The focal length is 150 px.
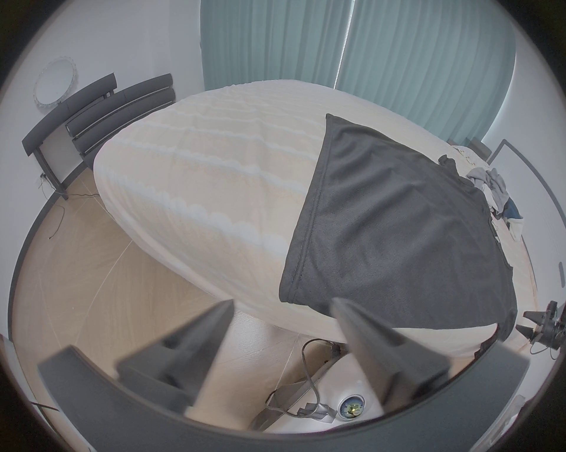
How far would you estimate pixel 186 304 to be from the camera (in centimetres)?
43.7

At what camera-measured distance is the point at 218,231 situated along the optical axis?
142mm

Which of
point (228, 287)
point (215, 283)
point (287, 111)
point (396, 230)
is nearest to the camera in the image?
point (396, 230)

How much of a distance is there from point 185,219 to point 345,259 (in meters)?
0.166

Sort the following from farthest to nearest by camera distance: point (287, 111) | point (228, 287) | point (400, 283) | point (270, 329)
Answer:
1. point (270, 329)
2. point (287, 111)
3. point (228, 287)
4. point (400, 283)

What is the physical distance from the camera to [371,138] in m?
0.287

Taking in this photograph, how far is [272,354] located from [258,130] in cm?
60.1

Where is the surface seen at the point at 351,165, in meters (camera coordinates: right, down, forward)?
(0.103, -0.090, 0.205)

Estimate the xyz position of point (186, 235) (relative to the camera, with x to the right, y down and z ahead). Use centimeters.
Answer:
(-10.4, 1.0, 15.1)

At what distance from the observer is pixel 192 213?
0.481 feet

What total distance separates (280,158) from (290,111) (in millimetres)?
239

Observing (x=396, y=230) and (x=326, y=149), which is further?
(x=326, y=149)

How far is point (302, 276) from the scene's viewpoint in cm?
12.8

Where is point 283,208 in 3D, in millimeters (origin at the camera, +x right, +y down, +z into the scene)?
(1, -18, 153)

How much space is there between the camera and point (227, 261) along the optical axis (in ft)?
0.483

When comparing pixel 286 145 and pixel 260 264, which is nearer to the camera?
pixel 260 264

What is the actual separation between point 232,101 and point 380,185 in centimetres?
45.9

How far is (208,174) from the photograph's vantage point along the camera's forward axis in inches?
6.63

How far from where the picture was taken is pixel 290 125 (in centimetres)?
27.6

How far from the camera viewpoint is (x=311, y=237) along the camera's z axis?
0.455 ft

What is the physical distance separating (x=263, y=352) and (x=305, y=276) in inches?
17.96

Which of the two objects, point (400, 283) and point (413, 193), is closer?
point (400, 283)

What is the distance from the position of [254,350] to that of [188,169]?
1.714 ft
